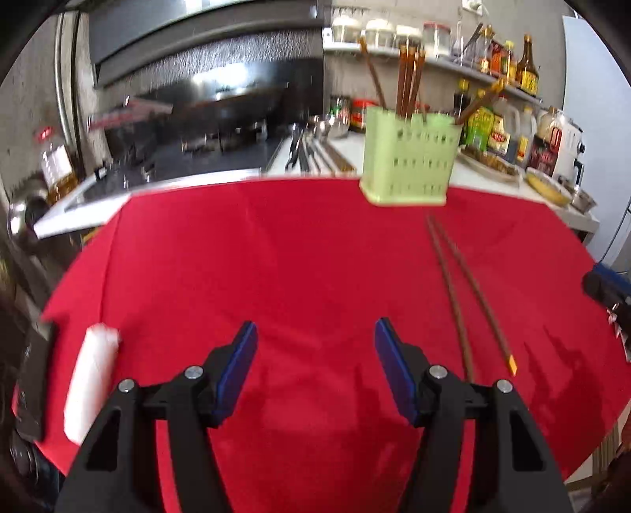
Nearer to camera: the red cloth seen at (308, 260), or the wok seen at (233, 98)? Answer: the red cloth
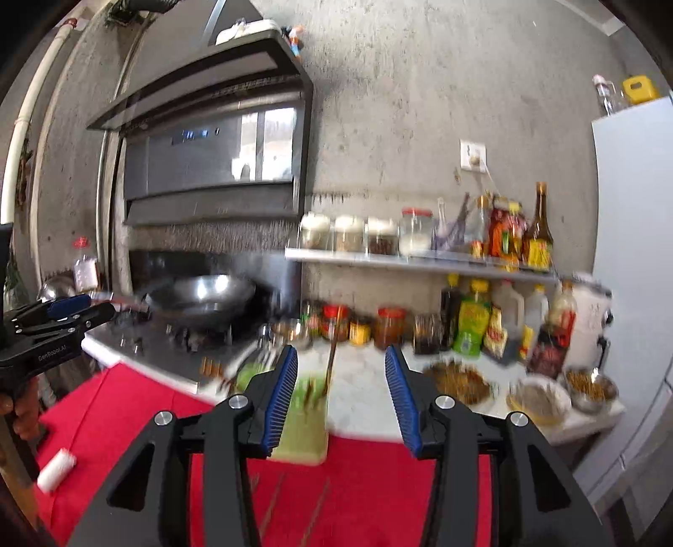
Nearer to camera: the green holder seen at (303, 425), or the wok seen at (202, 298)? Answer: the green holder
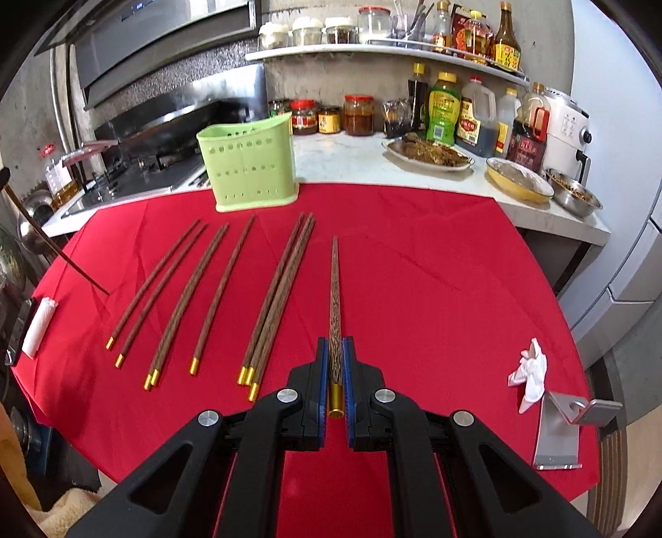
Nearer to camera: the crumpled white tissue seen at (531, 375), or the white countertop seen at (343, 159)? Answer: the crumpled white tissue
